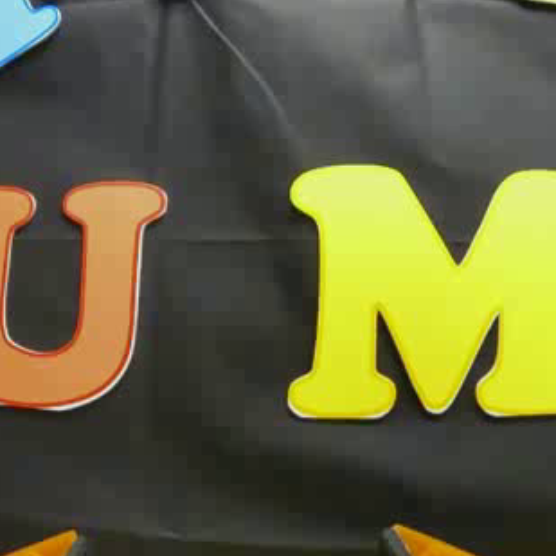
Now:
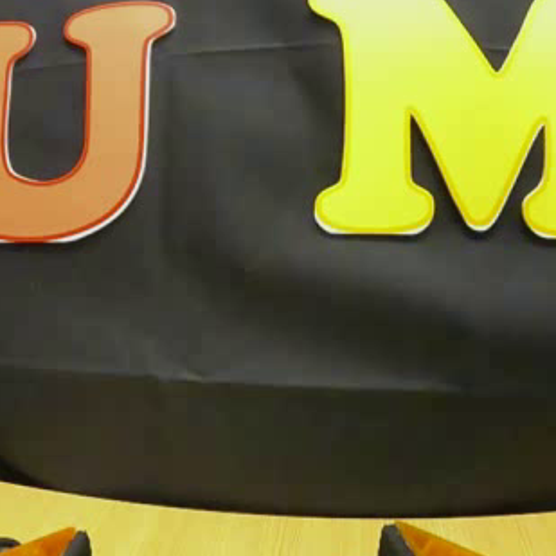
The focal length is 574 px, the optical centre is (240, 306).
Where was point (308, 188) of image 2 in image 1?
[283, 375]
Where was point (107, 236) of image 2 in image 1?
[96, 408]
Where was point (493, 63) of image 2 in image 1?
[455, 256]
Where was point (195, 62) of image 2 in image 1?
[183, 248]
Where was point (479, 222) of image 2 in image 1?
[436, 405]
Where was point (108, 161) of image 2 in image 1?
[100, 338]
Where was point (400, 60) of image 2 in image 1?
[370, 257]
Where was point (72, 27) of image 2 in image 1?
[71, 202]
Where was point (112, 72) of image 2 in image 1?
[106, 253]
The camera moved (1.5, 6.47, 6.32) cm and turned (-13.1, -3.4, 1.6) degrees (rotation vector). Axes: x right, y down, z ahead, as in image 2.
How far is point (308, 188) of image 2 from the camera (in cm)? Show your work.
Match in image 1: (283, 375)
Lens distortion: too large to triangulate
Estimated depth ≈ 51.1 cm
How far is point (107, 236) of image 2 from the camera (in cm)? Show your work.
Match in image 1: (96, 408)
Lens distortion: too large to triangulate
Estimated depth ≈ 54.6 cm
